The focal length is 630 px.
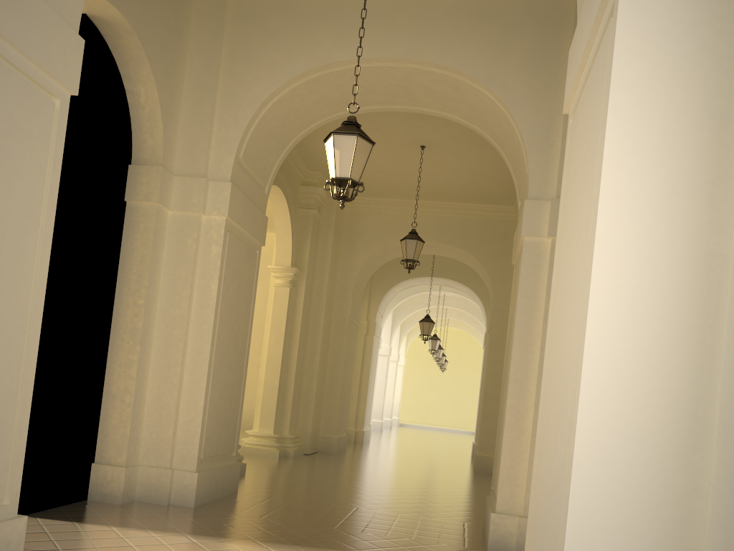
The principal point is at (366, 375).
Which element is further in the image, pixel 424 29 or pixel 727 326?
pixel 424 29

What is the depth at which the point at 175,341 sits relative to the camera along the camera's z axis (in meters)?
7.66

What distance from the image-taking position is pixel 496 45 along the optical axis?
7.33 metres

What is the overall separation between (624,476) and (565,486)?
0.89ft

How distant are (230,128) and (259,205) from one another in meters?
1.26

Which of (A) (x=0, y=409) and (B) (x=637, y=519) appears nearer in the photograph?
(B) (x=637, y=519)

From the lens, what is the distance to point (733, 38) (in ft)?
8.71

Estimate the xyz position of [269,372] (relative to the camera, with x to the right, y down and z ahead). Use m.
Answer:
(-2.21, -0.07, 14.19)

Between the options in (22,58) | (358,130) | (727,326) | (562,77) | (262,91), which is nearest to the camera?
(727,326)

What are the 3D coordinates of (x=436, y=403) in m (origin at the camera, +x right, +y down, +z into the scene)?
(4.65, 1.87, 42.20)

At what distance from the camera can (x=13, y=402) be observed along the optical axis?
4.42 metres

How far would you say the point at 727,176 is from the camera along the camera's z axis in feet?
8.63

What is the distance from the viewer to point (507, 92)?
287 inches

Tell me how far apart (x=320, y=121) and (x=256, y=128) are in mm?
1314

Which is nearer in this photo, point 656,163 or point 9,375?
point 656,163

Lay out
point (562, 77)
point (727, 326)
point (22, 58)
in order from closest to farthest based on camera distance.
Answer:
point (727, 326)
point (22, 58)
point (562, 77)

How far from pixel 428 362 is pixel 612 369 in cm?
3988

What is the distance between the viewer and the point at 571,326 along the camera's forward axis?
3087 millimetres

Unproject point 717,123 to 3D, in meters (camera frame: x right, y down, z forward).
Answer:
(1.48, -1.06, 2.65)

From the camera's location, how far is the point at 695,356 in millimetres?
2617

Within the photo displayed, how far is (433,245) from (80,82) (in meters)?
10.9

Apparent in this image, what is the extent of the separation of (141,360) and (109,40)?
3.51 metres

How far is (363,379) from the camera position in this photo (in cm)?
2056
